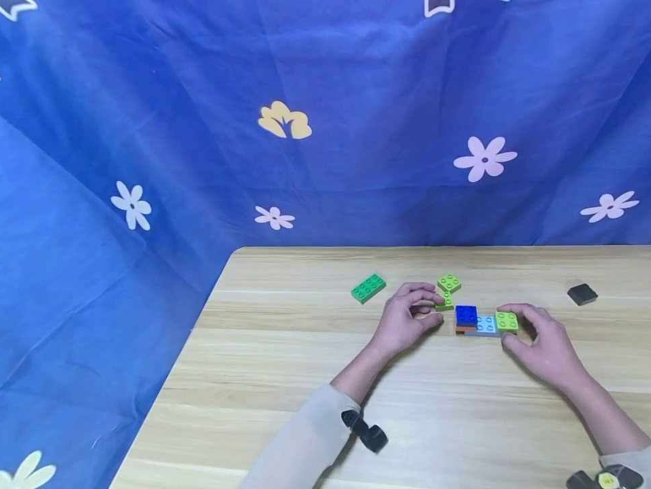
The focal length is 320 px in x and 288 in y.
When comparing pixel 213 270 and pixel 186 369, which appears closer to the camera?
pixel 186 369

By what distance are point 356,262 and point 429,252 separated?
0.157 m

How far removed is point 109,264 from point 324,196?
319 millimetres

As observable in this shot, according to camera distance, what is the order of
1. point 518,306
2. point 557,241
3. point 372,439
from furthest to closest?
point 557,241 > point 518,306 > point 372,439

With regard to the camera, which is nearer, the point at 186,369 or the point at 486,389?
the point at 486,389

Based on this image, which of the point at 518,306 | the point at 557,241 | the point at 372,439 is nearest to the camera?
the point at 372,439

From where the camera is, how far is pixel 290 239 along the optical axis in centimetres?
71.4

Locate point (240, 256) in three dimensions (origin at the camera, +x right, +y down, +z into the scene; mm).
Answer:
(-184, 29, 748)

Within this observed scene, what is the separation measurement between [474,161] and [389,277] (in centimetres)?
29.7

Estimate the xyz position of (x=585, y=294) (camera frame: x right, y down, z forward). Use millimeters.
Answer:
(452, 96, 496)

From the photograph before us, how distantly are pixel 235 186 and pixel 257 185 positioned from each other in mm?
44

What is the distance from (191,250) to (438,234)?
0.476 meters

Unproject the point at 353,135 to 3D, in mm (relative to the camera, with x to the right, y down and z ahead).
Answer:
(39, -165, 438)

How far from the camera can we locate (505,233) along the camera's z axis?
60.1cm

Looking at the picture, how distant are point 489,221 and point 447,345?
0.264 metres

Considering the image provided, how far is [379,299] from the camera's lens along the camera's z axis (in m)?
0.599

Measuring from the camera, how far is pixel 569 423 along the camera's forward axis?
15.66 inches

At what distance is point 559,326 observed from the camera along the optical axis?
0.424 metres

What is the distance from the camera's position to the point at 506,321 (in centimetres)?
47.6

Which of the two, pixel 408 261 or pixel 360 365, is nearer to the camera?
pixel 360 365

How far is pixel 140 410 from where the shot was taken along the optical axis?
564mm

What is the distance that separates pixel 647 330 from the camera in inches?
17.81

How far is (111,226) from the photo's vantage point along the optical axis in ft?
1.536
